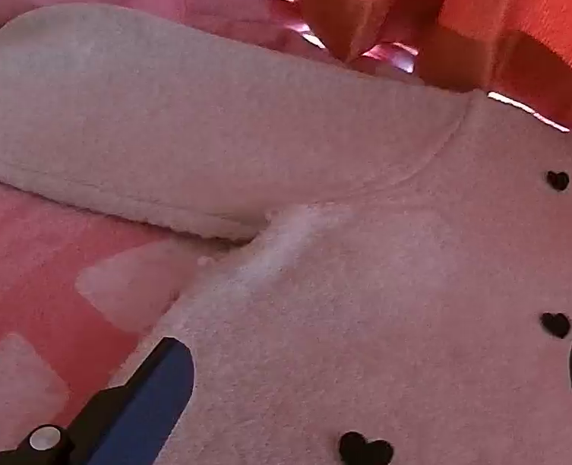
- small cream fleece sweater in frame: Yes
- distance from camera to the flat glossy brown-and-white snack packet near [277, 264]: Flat glossy brown-and-white snack packet not found
